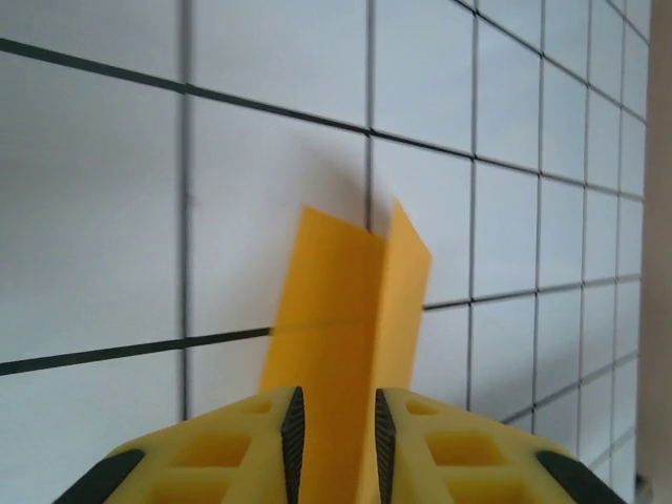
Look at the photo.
Q: What's the z-distance of the spot at pixel x=531, y=38 from the camera?
A: I'd estimate 33.6 cm.
Q: What's the z-distance of the spot at pixel x=245, y=60 from the camera?
A: I'd estimate 17.7 cm.
Q: What's the z-distance of the spot at pixel x=106, y=74 from the camera?
A: I'd estimate 14.4 cm.
Q: What's the z-distance of the spot at pixel x=196, y=280 from the camera?
A: I'd estimate 16.7 cm.
Q: What's the z-distance of the spot at pixel x=387, y=265 from the camera?
A: I'd estimate 23.4 cm.
Q: What's the z-distance of the spot at pixel x=123, y=64 from the camera?
A: I'd estimate 14.8 cm.
